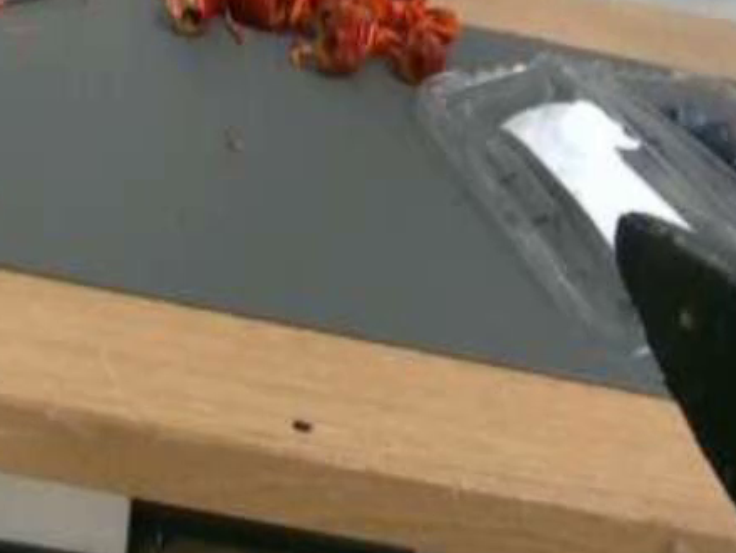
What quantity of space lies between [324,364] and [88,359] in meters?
0.080

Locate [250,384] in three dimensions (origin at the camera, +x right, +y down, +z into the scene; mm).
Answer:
(-38, 26, 263)

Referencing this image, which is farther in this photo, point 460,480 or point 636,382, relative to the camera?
point 636,382

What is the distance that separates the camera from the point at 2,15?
449mm

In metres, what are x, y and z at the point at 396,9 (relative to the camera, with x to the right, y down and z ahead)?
(0.020, -0.148, 0.611)

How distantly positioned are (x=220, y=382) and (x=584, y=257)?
19.8 cm

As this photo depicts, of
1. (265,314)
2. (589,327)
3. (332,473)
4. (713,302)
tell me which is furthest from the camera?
(589,327)

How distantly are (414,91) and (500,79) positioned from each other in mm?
52

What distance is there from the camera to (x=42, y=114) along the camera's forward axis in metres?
0.368

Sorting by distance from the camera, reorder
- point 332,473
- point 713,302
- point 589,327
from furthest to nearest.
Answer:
point 589,327 → point 332,473 → point 713,302

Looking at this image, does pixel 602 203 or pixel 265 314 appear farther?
pixel 602 203

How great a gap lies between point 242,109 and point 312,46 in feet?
0.312

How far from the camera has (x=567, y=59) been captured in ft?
2.037

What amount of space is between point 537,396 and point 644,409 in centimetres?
4.0

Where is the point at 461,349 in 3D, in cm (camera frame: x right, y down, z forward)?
(3.2, 1.9, 31.0)

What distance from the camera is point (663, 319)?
118mm

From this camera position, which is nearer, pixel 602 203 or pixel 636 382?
pixel 636 382

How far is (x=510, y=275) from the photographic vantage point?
1.192 feet

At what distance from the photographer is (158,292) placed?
28.6cm

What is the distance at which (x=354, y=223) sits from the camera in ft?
1.197

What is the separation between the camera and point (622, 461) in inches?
11.31

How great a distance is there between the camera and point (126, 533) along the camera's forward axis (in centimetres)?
112.4

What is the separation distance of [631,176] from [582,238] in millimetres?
30
